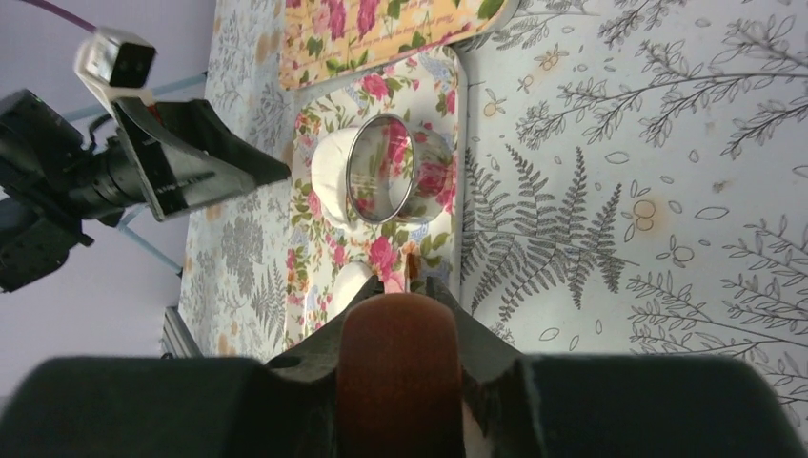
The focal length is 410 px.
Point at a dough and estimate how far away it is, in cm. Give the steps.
Location: (329, 159)
Endpoints: (331, 223), (335, 131)
Size in pixels = sqrt((335 - 331)**2 + (223 - 131)**2) = 92 px
Actual size ~ 7.8 cm
Distance from the camera = focal length * actual size / size in pixels = 410 * 7.8 / 92 = 34.8 cm
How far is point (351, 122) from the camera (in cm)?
35.1
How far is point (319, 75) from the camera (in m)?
0.397
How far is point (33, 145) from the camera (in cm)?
33.7
